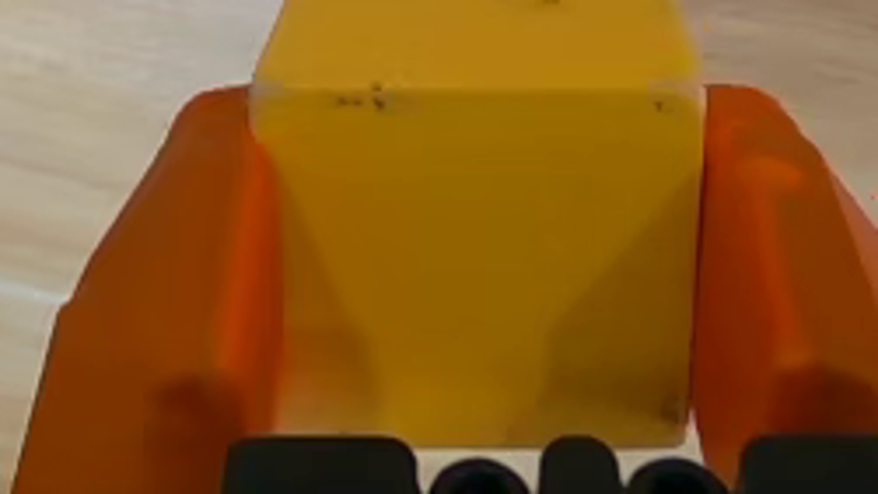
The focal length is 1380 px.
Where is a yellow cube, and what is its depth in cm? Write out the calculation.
Pixel: (473, 120)
Endpoints: (281, 197), (697, 197)
Apparent span = 697 − 281 = 416 px
Real span ≈ 3.9 cm
Distance = focal length × real span ÷ apparent span = 1380 × 3.9 ÷ 416 = 12.9 cm
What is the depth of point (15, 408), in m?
0.292
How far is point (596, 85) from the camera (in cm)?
12.3
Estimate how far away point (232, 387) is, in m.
0.102
